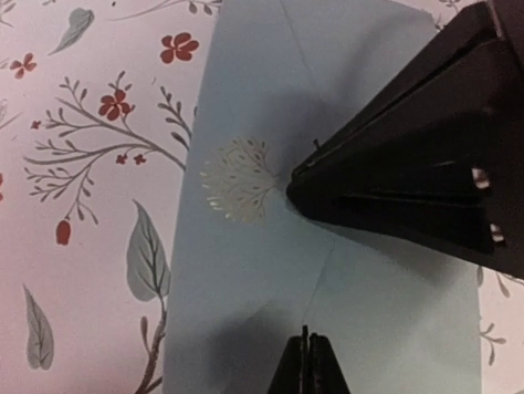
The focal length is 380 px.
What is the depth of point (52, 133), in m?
0.116
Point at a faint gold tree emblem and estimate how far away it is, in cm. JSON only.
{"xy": [240, 180], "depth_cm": 12.6}
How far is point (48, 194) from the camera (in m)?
0.107
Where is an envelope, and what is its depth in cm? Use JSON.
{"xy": [304, 51], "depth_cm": 15.8}
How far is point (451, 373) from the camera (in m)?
0.115
